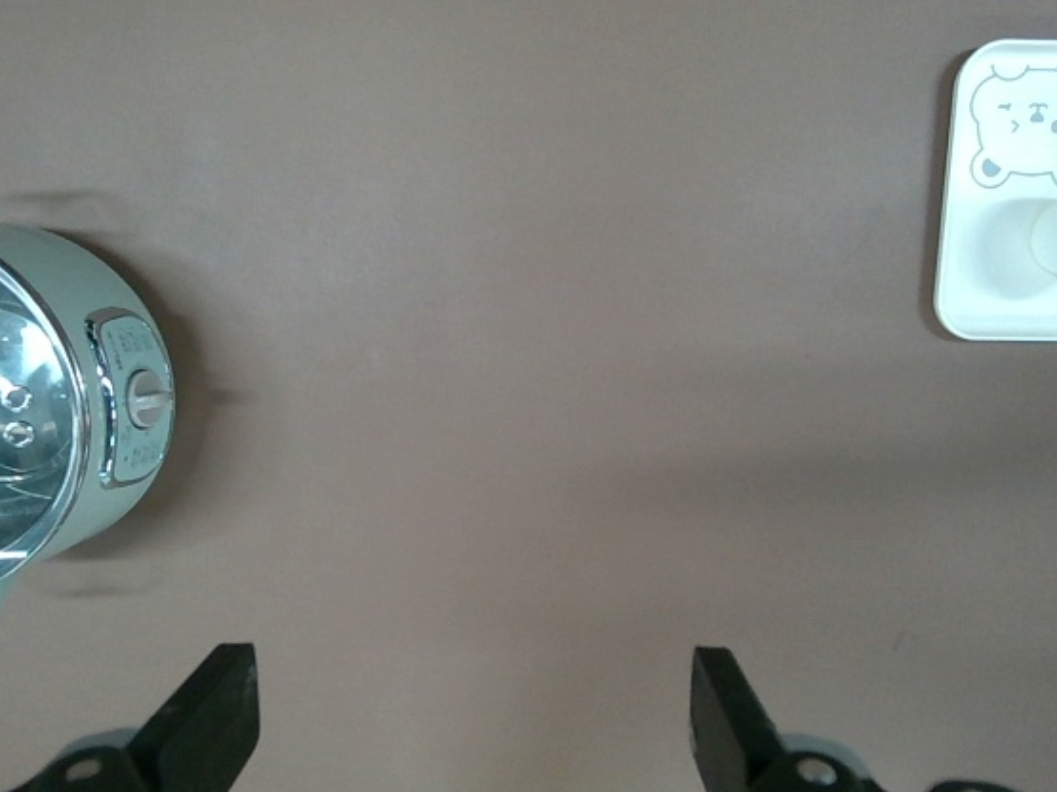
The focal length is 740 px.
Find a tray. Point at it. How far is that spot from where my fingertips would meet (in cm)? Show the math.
Where the fingertips would meet: pixel (473, 687), depth ≈ 16.4 cm
Tray: pixel (1037, 115), depth ≈ 55.6 cm
Forward = object depth − fingertip depth = 55.6 − 16.4 = 39.2 cm
Right of the fingertips ≈ 40.3 cm
Down from the fingertips ≈ -28.5 cm
Total distance = √(forward² + right² + down²) = √(39.2² + 40.3² + (-28.5)²) = 63.0 cm
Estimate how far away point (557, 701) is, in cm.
62.5
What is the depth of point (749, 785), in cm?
11.2
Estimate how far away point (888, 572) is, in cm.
61.0
